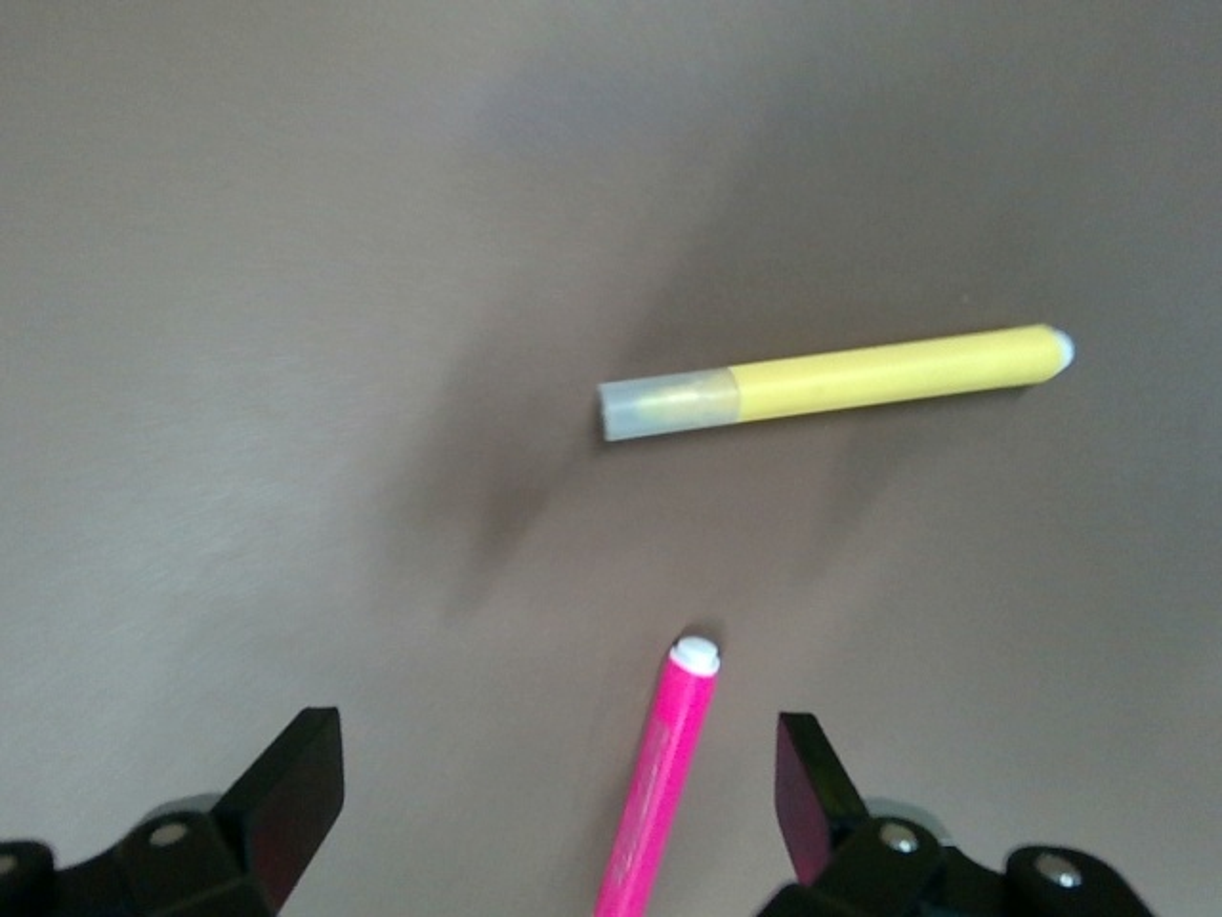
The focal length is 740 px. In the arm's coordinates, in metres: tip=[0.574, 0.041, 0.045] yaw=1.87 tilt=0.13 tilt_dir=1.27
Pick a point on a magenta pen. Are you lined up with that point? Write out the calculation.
Magenta pen: at (690, 677)
Spot straight below the gripper: (557, 636)
Error right in the picture ≈ 0.038 m
Error up in the picture ≈ -0.013 m
Picture right, in the arm's axes = (cos(yaw), sin(yaw)) = (cos(1.87), sin(1.87)) = (-0.295, 0.956)
Picture up, in the arm's axes = (-sin(yaw), cos(yaw)) = (-0.956, -0.295)
Move = error right × picture right + error up × picture up = 0.038 × (-0.295, 0.956) + (-0.013) × (-0.956, -0.295) = (0.001, 0.040) m
New position = tip + move = (0.574, 0.041) + (0.001, 0.040) = (0.575, 0.081) m
Length of the move = √(0.001² + 0.040²) = 0.040 m
Lined up (within 0.02 m)? 0.040 ≥ 0.02, so no
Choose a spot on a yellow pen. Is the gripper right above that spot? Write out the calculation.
Yellow pen: at (982, 362)
Spot straight below the gripper: (557, 636)
Error right in the picture ≈ 0.117 m
Error up in the picture ≈ 0.078 m
Picture right, in the arm's axes = (cos(yaw), sin(yaw)) = (cos(1.87), sin(1.87)) = (-0.295, 0.956)
Picture up, in the arm's axes = (-sin(yaw), cos(yaw)) = (-0.956, -0.295)
Move = error right × picture right + error up × picture up = 0.117 × (-0.295, 0.956) + 0.078 × (-0.956, -0.295) = (-0.109, 0.089) m
New position = tip + move = (0.574, 0.041) + (-0.109, 0.089) = (0.465, 0.130) m
Length of the move = √((-0.109)² + 0.089²) = 0.141 m
Lined up (within 0.02 m)? 0.141 ≥ 0.02, so no
